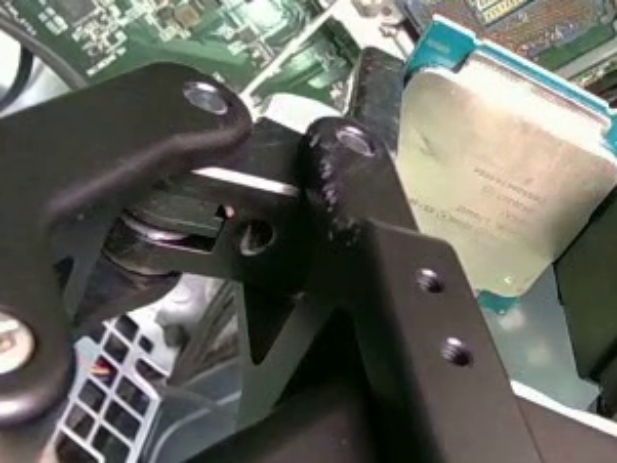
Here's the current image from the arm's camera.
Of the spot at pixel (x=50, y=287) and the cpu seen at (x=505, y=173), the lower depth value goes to the spot at pixel (x=50, y=287).
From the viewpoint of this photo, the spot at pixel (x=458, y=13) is 26 cm away.
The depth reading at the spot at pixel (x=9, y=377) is 7 cm.
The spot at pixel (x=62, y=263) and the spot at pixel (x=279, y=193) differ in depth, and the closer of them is the spot at pixel (x=62, y=263).
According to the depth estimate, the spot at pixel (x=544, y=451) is 8 cm from the camera.
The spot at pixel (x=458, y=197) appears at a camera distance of 15 cm.
